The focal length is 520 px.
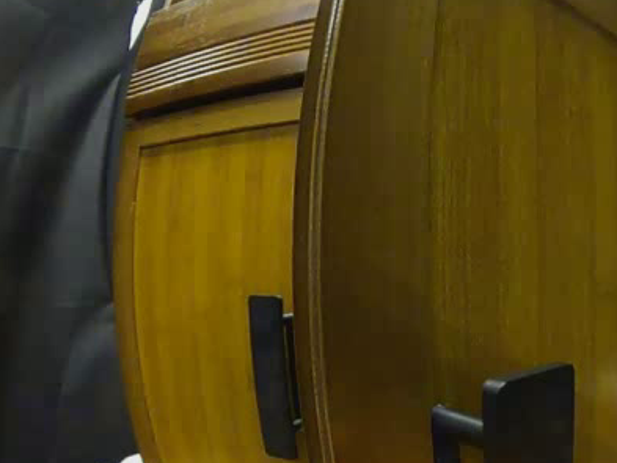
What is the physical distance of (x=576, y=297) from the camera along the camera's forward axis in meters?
0.200

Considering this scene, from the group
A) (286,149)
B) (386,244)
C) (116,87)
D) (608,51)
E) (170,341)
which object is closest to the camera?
(386,244)

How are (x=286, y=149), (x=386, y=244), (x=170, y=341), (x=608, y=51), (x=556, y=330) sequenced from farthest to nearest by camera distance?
(x=170, y=341) → (x=286, y=149) → (x=608, y=51) → (x=556, y=330) → (x=386, y=244)

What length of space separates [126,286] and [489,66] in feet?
1.585

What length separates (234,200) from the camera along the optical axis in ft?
1.576

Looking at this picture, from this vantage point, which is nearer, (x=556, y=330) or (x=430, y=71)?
(x=430, y=71)

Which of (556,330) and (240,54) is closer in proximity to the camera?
(556,330)

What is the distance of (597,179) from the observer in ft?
0.702

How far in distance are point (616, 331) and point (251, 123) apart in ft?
1.238

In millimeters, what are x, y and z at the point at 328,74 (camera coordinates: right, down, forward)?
(3, -56, 154)

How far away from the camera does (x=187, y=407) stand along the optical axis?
50.9cm

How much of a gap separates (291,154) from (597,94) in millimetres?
283

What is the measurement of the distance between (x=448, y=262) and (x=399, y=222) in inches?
0.94

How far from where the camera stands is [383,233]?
0.160 m

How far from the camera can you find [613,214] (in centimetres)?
22.0

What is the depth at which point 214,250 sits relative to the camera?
49.0cm

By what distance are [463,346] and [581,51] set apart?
0.181 metres

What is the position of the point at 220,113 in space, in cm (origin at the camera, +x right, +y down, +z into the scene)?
(-9.6, -13.0, 49.4)

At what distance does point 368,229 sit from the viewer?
0.159m

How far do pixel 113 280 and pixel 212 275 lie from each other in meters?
0.153

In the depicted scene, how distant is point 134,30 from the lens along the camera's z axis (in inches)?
55.33

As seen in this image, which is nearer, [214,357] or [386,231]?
[386,231]

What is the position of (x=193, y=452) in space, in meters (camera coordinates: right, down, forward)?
(-0.152, 0.265, 0.509)
